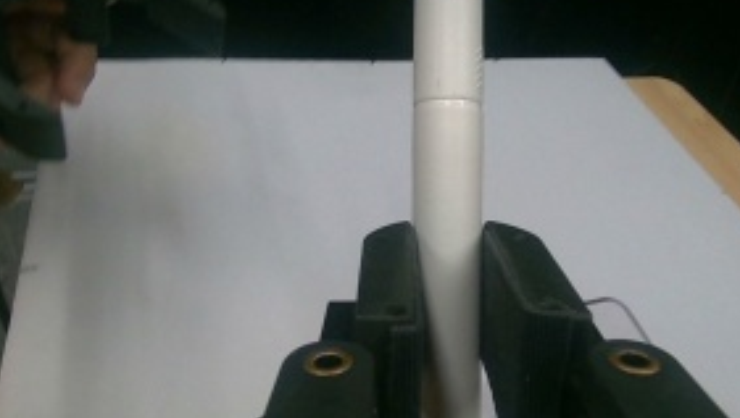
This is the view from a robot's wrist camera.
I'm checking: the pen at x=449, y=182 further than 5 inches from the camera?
no
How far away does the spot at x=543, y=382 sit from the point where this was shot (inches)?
I'd say 2.7 inches.
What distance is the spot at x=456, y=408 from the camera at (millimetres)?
84 millimetres or so.
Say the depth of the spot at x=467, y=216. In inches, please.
Estimated at 3.3 inches.
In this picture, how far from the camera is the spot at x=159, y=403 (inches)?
I'd estimate 10.6 inches.
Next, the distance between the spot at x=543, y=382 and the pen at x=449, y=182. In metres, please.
It's about 0.031 metres.
